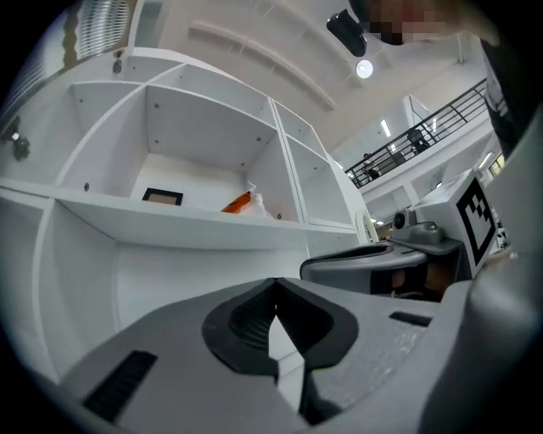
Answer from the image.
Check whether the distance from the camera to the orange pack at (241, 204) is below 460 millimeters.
Yep.
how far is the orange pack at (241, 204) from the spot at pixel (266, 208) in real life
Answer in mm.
127 millimeters.
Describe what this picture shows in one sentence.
A wide-angle view from a gripper with black fingers looks up at a white shelving unit holding a few small items, inside a bright building with an upper-level railing.
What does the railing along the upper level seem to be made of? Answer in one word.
Metal
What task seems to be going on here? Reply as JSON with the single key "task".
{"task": "using a gripper to pick up or place an item at a shelf"}
